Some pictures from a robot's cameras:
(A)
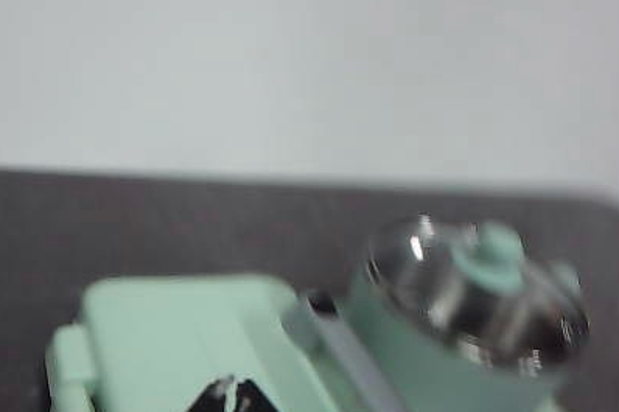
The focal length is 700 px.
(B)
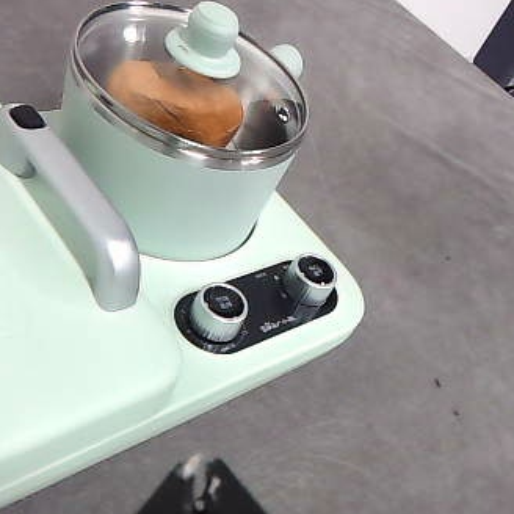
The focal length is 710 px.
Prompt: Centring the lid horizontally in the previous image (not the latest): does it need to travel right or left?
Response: left

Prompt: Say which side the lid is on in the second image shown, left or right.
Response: left

